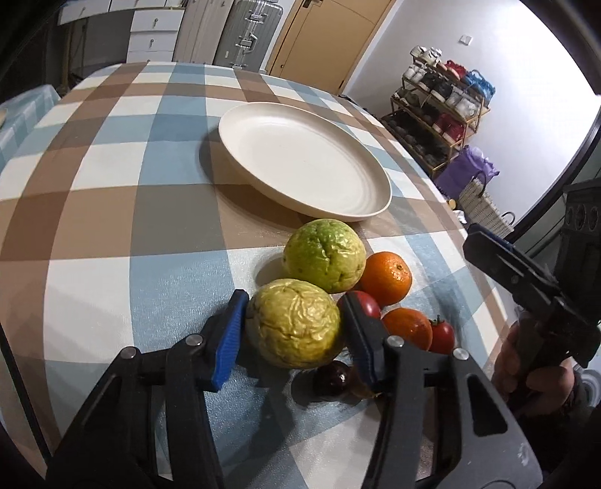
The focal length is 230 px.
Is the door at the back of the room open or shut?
The door at the back looks shut.
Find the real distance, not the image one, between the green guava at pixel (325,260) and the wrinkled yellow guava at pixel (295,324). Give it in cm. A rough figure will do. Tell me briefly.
Roughly 4 cm in a straight line.
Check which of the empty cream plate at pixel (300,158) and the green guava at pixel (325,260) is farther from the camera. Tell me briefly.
The empty cream plate, by depth.
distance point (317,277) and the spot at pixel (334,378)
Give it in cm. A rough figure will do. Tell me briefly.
That's roughly 6 cm.
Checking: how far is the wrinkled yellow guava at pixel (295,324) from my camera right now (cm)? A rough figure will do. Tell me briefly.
I'd estimate 9 cm.
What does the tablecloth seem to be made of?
Woven fabric
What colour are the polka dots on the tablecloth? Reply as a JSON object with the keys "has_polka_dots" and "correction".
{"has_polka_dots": false, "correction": "The tablecloth has a checked pattern in brown, blue and white, not polka dots."}
